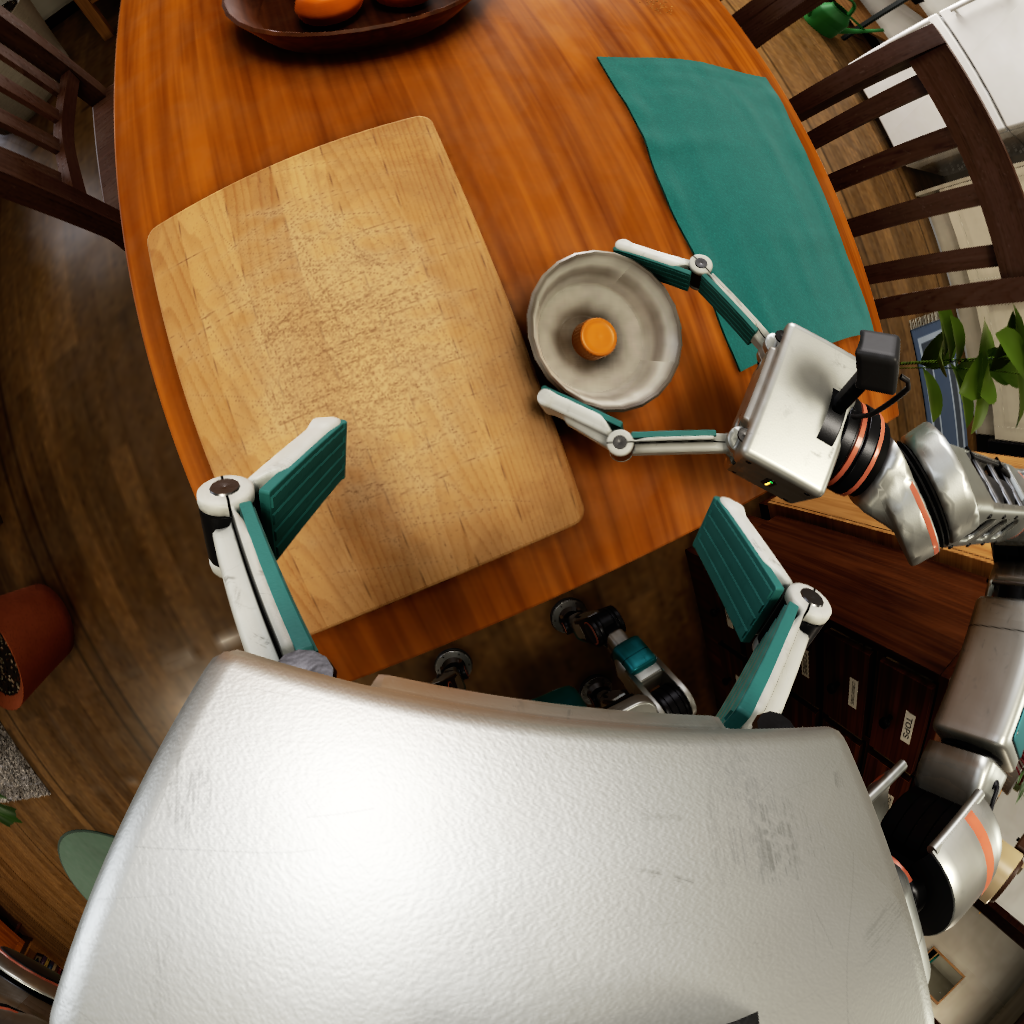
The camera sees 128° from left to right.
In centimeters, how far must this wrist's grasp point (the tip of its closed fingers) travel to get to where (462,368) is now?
17.0

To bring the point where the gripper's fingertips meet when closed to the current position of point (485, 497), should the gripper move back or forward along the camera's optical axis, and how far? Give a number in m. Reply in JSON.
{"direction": "forward", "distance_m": 0.158}

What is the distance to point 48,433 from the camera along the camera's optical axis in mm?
790

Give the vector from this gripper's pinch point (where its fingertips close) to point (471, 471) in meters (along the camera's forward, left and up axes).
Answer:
(0.152, 0.036, 0.018)

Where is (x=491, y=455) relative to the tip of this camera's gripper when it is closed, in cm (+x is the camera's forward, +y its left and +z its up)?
(15.3, 2.2, 3.0)

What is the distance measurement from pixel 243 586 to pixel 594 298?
1.044 ft

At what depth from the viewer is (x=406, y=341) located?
0.299 m

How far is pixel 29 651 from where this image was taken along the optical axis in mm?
660

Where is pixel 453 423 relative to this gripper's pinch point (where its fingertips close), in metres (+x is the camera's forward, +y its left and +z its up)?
(0.144, 0.048, 0.051)

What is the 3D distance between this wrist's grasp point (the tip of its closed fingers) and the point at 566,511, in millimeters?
176

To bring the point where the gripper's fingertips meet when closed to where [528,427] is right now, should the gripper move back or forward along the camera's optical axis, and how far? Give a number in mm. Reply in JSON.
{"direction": "forward", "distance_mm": 155}

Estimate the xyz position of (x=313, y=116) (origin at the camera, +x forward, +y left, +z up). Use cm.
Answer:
(26.2, 17.0, 33.8)

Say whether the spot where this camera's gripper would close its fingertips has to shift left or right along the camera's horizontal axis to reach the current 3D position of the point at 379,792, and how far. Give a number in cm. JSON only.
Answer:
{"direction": "left", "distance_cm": 2.1}

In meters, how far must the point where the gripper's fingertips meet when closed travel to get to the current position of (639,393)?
0.177

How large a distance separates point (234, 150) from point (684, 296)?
42.0cm

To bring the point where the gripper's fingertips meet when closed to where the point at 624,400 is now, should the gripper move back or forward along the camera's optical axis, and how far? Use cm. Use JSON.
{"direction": "forward", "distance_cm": 13.5}

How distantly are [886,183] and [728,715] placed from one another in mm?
2487

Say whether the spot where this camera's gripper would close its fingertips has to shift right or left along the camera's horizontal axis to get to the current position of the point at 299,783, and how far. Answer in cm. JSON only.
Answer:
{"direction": "left", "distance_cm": 2.9}

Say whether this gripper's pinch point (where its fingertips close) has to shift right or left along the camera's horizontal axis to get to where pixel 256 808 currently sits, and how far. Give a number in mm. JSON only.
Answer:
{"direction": "left", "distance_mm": 32}

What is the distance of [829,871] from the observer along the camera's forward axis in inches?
1.34
